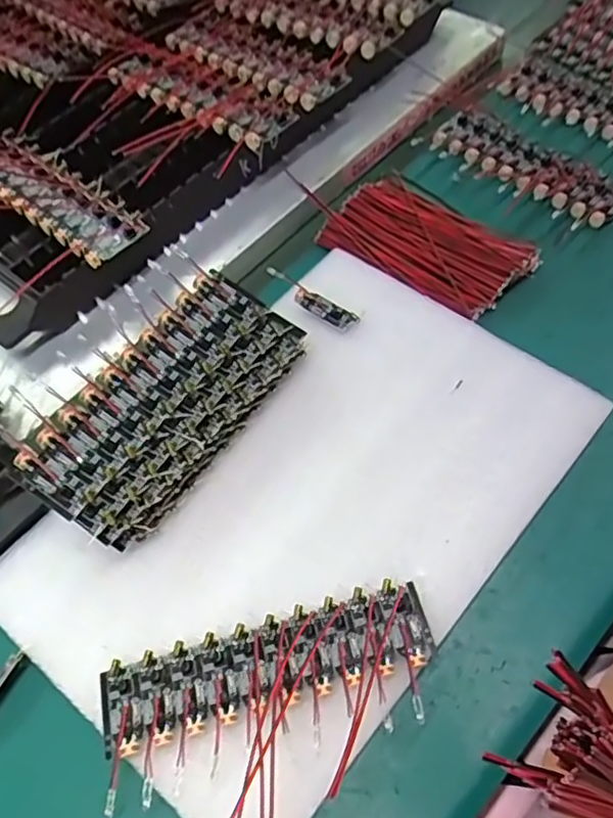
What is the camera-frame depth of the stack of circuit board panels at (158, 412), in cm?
36.2
